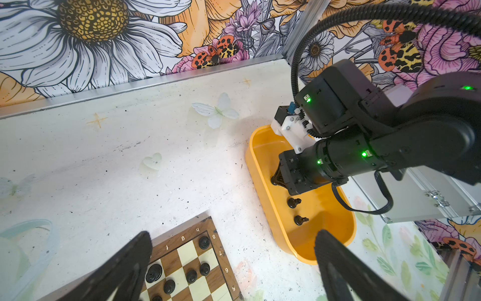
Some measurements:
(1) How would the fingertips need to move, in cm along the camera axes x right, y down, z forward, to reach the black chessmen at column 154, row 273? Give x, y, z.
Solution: (-11.6, 12.4, 15.2)
